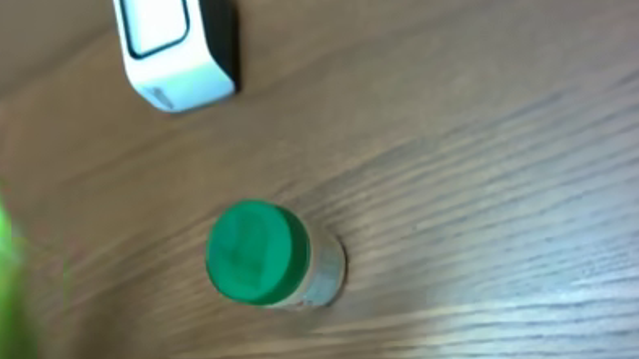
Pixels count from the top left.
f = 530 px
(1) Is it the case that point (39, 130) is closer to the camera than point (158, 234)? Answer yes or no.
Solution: No
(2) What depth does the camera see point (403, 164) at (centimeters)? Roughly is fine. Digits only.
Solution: 39
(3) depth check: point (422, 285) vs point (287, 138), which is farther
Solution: point (287, 138)
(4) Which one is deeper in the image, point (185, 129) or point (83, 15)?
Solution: point (83, 15)
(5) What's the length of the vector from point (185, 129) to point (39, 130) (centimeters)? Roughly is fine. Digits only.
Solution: 24
